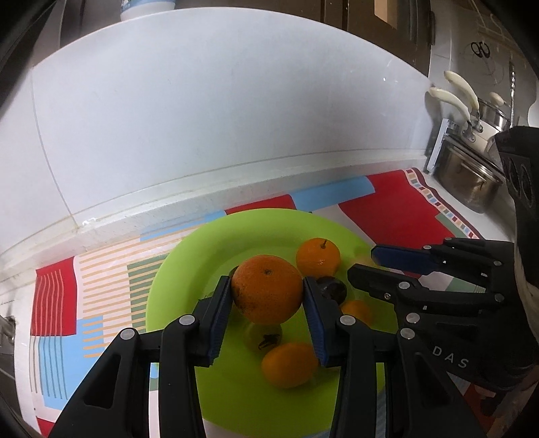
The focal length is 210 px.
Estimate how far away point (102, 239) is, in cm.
18.5
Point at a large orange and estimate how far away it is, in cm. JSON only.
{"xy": [267, 293], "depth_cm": 9.8}
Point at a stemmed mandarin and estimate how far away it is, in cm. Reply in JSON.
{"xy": [318, 255], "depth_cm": 17.0}
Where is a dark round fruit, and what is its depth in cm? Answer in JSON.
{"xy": [332, 289], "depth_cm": 15.2}
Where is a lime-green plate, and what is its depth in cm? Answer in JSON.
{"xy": [189, 269], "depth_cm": 17.7}
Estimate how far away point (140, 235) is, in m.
0.20
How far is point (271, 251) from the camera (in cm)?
20.9
